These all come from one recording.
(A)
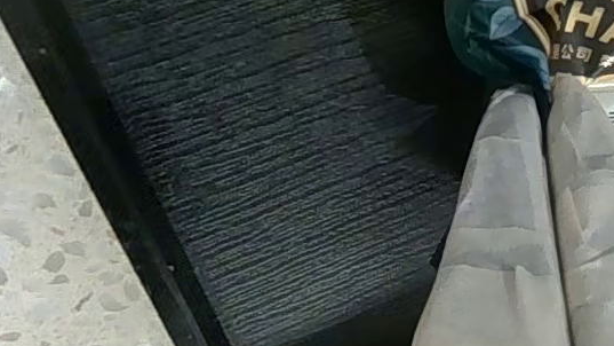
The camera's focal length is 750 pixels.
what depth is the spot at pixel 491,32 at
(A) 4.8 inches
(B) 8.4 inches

A

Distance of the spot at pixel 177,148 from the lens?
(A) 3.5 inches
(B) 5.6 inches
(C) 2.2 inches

B

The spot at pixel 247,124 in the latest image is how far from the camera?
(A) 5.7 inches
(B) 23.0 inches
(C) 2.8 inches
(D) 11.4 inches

A

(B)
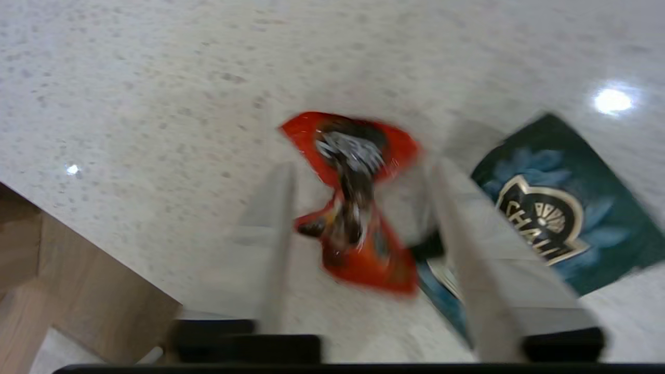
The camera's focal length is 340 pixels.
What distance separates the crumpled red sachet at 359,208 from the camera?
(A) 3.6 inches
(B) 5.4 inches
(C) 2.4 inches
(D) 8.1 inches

B

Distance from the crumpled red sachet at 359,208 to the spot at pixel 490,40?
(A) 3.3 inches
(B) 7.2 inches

A

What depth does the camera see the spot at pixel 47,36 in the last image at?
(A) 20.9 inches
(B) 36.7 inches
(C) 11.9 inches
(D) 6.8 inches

D

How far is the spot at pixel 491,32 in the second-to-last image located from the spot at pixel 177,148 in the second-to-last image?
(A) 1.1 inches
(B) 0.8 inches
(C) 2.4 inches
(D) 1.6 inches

C

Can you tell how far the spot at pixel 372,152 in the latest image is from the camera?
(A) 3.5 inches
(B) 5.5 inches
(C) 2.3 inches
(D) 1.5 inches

B

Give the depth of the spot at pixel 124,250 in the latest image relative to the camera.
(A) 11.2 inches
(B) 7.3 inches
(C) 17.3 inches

B

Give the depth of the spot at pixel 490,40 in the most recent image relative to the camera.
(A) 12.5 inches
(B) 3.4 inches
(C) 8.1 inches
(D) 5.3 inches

D

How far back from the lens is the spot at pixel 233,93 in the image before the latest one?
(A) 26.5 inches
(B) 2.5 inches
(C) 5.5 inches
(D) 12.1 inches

C

